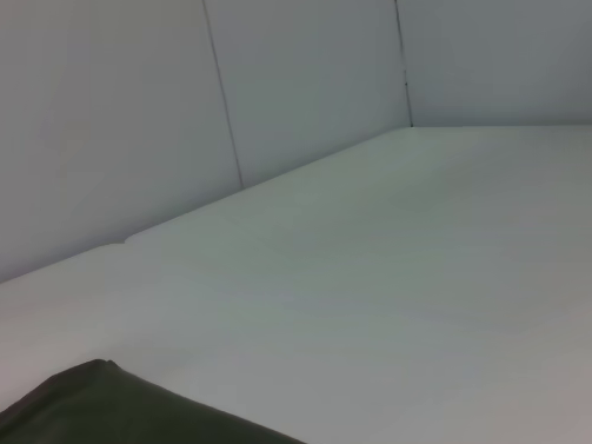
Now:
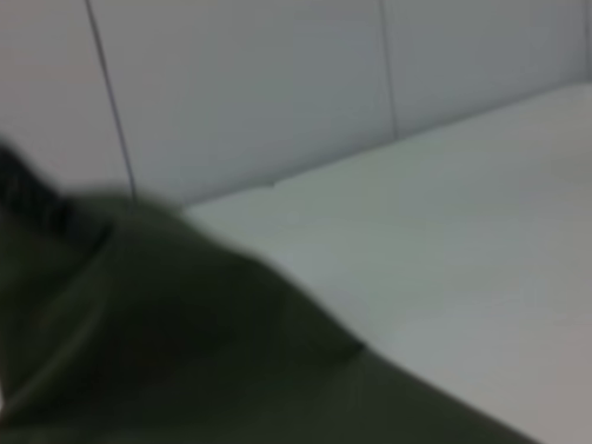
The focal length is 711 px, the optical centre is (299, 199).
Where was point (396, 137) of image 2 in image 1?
[241, 187]
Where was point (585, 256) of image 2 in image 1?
[391, 280]
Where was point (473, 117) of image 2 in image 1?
[311, 164]
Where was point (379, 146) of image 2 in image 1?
[226, 197]
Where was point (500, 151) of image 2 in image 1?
[332, 194]
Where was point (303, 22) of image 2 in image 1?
[141, 86]
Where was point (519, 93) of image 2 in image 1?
[351, 140]
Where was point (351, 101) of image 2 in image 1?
[195, 157]
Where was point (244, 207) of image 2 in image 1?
[93, 265]
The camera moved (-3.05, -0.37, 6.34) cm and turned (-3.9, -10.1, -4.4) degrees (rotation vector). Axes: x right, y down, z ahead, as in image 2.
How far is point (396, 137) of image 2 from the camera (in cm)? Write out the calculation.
Same point in image 1: (241, 187)
Lens distortion: small
Corrected for the turn = (241, 187) rotated by (3.9, 10.1, 4.4) degrees = (370, 139)
Shift in x = 370 − 396 = -26 px
Pixels from centre = 370 − 299 = 71 px
Depth = (focal length × move right − pixels from centre × move ahead) ÷ shift = (711 × (-3.05) − 71 × 6.34) ÷ (-26) = (-2168.55 − 450.14) ÷ (-26) = -2618.69 ÷ (-26) = 100.7 cm
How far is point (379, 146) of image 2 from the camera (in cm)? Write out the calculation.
Same point in image 1: (226, 197)
Lens distortion: small
Corrected for the turn = (226, 197) rotated by (3.9, 10.1, 4.4) degrees = (354, 148)
Shift in x = 354 − 379 = -25 px
Pixels from centre = 354 − 299 = 55 px
Depth = (focal length × move right − pixels from centre × move ahead) ÷ shift = (711 × (-3.05) − 55 × 6.34) ÷ (-25) = (-2168.55 − 348.7) ÷ (-25) = -2517.25 ÷ (-25) = 100.7 cm
